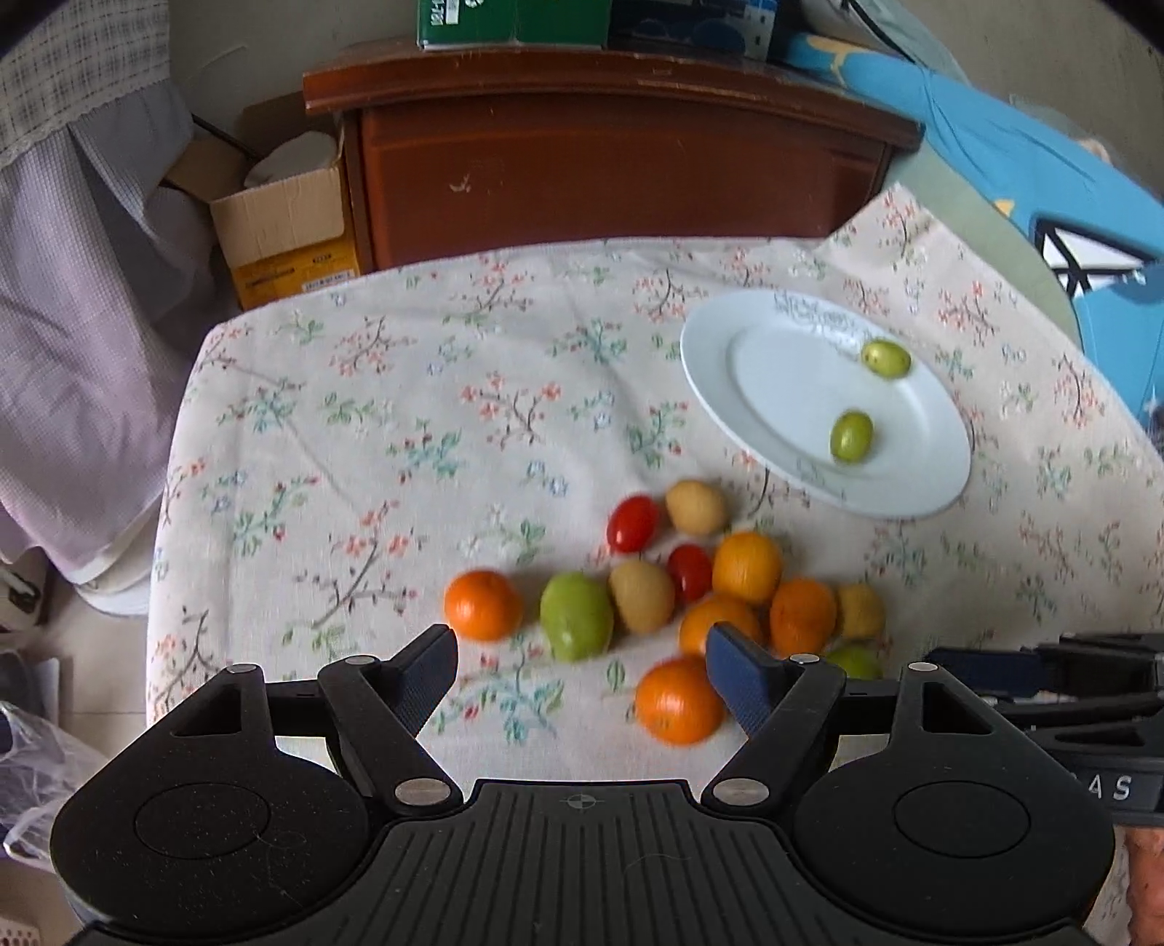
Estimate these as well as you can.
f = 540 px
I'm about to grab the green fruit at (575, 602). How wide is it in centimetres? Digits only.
2.8
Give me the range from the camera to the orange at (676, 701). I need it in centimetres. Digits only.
17.5
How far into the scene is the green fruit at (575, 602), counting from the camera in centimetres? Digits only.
19.9
